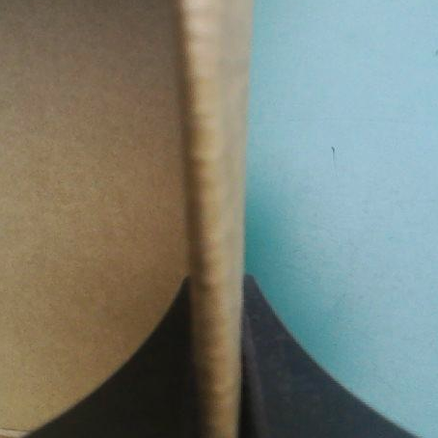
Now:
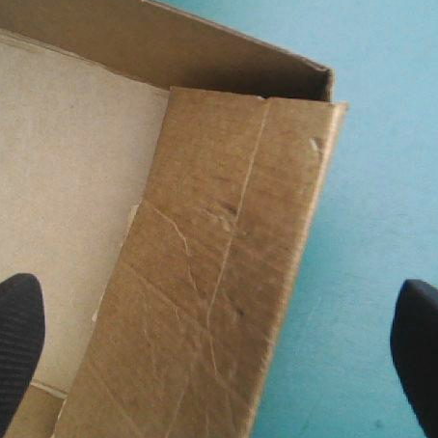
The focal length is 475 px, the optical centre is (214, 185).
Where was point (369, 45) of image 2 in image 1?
[261, 112]
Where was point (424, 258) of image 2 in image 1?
[321, 286]
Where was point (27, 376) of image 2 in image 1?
on the gripper
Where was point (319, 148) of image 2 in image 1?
moved
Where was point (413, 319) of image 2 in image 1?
on the gripper
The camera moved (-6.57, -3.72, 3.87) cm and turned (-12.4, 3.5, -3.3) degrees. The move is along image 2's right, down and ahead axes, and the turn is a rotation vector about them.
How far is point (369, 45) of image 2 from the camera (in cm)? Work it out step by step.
Same point in image 1: (261, 112)
Lens distortion: small
Corrected for the turn = (261, 112) rotated by (12.4, -3.5, 3.3) degrees = (241, 4)
Disparity in x = 241 - 369 = -128 px
Pixels from centre = 241 - 214 = 27 px
Depth = (focal length · move right - pixels from centre · move ahead) / disparity = (475 · (-6.57) - 27 · 3.87) / (-128) = (-3120.75 - 104.49) / (-128) = -3225.24 / (-128) = 25.2 cm
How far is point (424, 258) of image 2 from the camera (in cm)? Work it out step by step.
Same point in image 1: (321, 286)
Lens distortion: small
Corrected for the turn = (321, 286) rotated by (12.4, -3.5, 3.3) degrees = (286, 186)
Disparity in x = 286 - 424 = -138 px
Pixels from centre = 286 - 214 = 72 px
Depth = (focal length · move right - pixels from centre · move ahead) / disparity = (475 · (-6.57) - 72 · 3.87) / (-138) = (-3120.75 - 278.64) / (-138) = -3399.39 / (-138) = 24.6 cm
